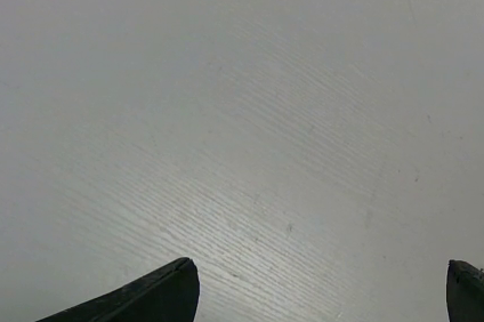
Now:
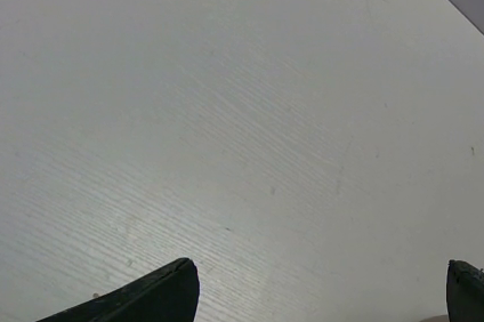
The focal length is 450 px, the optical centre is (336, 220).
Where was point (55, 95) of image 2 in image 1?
[37, 129]
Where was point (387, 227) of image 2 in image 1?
[427, 264]
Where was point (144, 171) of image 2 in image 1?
[137, 212]
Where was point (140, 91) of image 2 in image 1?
[135, 119]
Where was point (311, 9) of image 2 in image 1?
[339, 8]
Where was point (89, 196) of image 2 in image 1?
[73, 245]
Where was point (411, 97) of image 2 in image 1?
[459, 106]
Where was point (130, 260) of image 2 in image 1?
hidden
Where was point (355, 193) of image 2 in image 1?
[389, 225]
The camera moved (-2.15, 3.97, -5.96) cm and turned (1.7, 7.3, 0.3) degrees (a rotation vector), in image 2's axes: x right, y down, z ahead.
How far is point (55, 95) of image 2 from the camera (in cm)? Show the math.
Same point in image 1: (37, 129)
Lens distortion: small
With the camera's turn undone = (37, 129) rotated by (-1.7, -7.3, -0.3) degrees = (-52, 136)
Parallax in x = -52 - 55 = -107 px
Pixels from centre = -52 - 336 = -388 px
Depth = (focal length × move right - pixels from centre × move ahead) / parallax = (450 × (-2.15) - (-388) × (-5.96)) / (-107) = (-967.5 - 2312.48) / (-107) = -3279.98 / (-107) = 30.7 cm
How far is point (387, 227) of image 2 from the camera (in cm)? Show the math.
Same point in image 1: (427, 264)
Lens distortion: small
With the camera's turn undone = (427, 264) rotated by (-1.7, -7.3, -0.3) degrees = (369, 276)
Parallax in y = 276 - 227 = 49 px
Pixels from centre = 276 - 220 = 56 px
Depth = (focal length × move down - pixels from centre × move ahead) / parallax = (450 × 3.97 - 56 × (-5.96)) / 49 = (1786.5 - (-333.76)) / 49 = 2120.26 / 49 = 43.3 cm
